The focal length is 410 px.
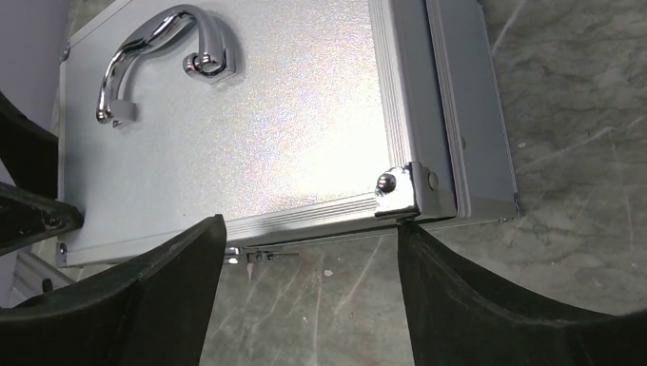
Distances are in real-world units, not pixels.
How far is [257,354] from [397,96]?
0.312 meters

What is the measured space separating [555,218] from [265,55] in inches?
7.51

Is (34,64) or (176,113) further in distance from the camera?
(34,64)

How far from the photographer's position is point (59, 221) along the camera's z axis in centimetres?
24.0

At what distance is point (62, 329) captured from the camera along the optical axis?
5.9cm

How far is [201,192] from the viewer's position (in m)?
0.184

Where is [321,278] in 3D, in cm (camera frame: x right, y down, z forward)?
(-0.2, 7.7, 33.8)

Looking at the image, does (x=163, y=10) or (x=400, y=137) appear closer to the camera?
(x=400, y=137)

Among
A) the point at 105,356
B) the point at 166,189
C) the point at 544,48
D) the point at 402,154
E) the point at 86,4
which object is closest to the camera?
the point at 105,356

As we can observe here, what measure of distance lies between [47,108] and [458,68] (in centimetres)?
74.1

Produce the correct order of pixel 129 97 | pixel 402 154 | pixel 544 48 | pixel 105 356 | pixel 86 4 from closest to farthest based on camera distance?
pixel 105 356, pixel 402 154, pixel 129 97, pixel 544 48, pixel 86 4

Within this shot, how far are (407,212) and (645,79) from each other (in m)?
0.190

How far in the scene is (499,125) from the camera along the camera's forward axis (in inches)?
9.88

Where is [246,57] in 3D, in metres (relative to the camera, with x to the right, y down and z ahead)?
(-0.033, -0.054, 0.176)

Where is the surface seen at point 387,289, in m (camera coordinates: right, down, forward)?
(0.047, 0.078, 0.302)

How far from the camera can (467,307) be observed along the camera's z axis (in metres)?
0.075

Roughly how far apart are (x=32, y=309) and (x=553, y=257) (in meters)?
0.254

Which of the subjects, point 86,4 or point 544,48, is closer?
point 544,48

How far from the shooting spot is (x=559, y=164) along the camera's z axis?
0.797 feet

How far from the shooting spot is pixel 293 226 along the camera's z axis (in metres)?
0.152

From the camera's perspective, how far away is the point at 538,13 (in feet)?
0.839

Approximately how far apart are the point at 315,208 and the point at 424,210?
0.040 metres

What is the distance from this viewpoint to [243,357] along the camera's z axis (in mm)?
381
